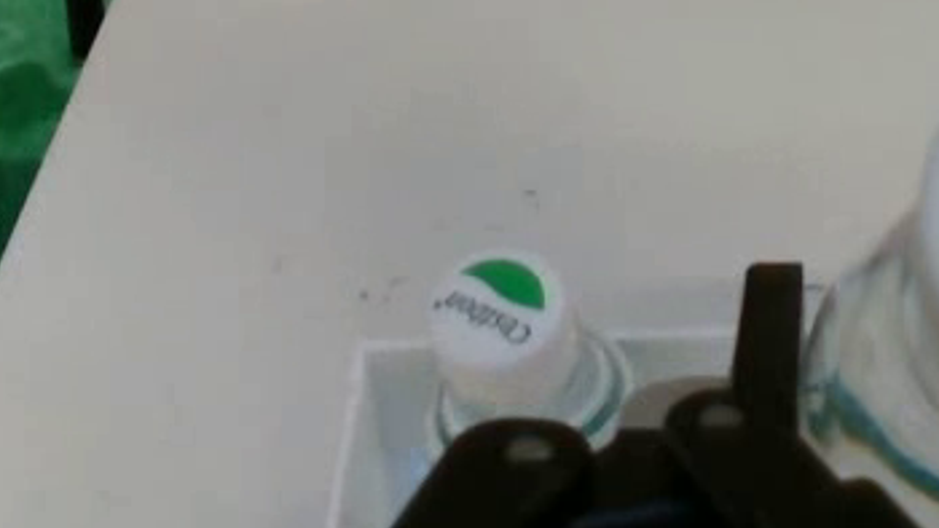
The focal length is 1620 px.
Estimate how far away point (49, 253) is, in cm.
61.8
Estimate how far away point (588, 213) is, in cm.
60.7
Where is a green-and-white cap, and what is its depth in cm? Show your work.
Location: (505, 331)
Opposite edges: (433, 333), (578, 333)
Size in the image = 578 - 433 = 145 px
Physical size ≈ 3.2 cm
Distance from the camera = focal length × physical size / size in the image = 1620 × 3.2 / 145 = 35.8 cm
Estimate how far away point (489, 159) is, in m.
0.63
